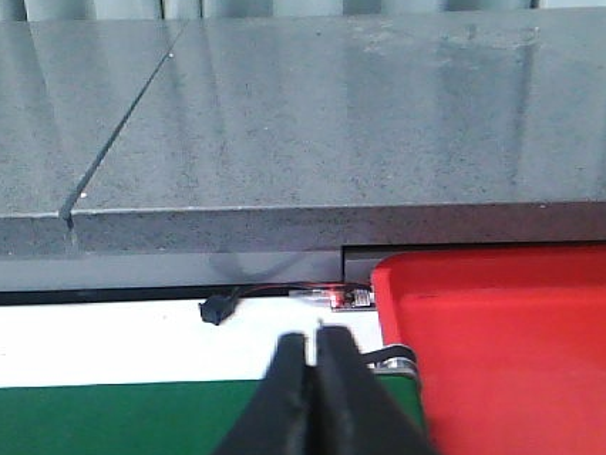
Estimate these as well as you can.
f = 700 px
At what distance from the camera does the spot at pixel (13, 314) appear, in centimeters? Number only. 61.1
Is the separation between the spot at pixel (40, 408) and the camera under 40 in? yes
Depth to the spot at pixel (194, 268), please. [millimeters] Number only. 618
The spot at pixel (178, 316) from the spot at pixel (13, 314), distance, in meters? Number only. 0.143
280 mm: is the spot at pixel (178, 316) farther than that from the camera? yes
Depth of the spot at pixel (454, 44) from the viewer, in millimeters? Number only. 920
